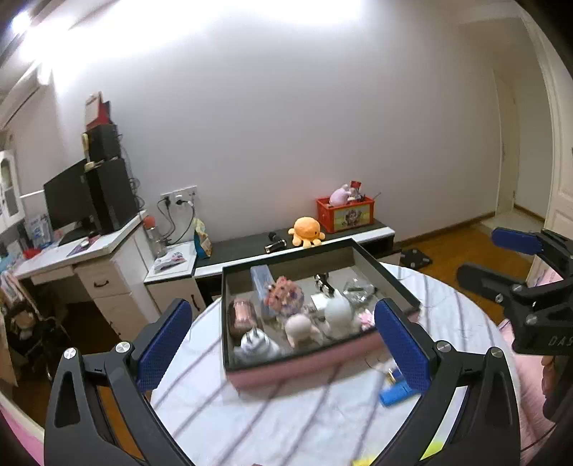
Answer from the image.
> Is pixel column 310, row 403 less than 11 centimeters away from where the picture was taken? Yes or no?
no
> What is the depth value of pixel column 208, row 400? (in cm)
approximately 22.1 centimeters
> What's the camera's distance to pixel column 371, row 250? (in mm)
approximately 1240 millimeters
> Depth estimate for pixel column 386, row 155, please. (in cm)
approximately 140.9 centimeters
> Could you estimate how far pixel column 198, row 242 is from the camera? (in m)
approximately 1.185 meters
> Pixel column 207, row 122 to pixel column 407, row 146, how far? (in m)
approximately 1.438 meters
